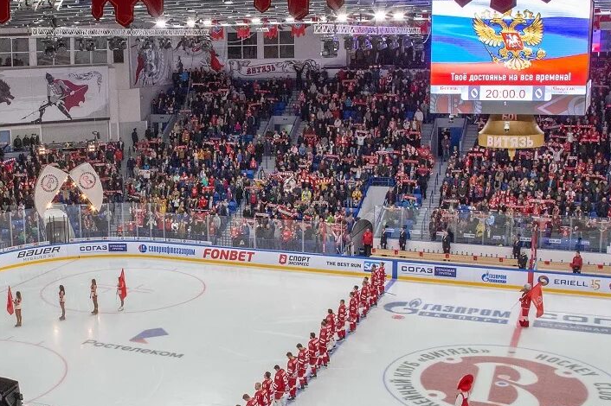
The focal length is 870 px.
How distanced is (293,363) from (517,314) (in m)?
8.69

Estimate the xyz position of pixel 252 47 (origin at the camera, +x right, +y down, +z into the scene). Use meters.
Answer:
(-2.77, -7.92, 44.25)

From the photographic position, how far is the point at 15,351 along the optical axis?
19940 millimetres

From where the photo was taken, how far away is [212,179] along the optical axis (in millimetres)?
34004

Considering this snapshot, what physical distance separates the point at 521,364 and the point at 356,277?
29.4 ft

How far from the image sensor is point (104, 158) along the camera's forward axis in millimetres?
35910

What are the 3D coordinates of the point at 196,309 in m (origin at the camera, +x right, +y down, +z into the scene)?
(-3.06, 2.98, 23.93)

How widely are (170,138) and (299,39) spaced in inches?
363

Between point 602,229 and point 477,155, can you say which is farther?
point 477,155

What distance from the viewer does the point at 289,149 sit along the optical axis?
3608 centimetres

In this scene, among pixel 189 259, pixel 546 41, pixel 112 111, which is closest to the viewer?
pixel 546 41

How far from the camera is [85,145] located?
37084mm

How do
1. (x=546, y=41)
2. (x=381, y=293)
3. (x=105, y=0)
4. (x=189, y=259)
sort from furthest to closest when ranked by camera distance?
(x=189, y=259)
(x=381, y=293)
(x=546, y=41)
(x=105, y=0)

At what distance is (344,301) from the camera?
24.2 meters

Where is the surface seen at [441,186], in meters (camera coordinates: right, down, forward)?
(4.83, -0.61, 32.29)

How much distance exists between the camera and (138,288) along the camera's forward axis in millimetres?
26452

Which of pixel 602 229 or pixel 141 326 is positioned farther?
pixel 602 229

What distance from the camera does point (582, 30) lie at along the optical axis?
21.1 meters

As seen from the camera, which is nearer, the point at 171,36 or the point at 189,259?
the point at 189,259

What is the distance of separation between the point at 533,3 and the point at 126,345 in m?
12.5

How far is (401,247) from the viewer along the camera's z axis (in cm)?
2930

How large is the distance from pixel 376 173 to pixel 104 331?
14621 mm

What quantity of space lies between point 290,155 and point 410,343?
50.3 feet
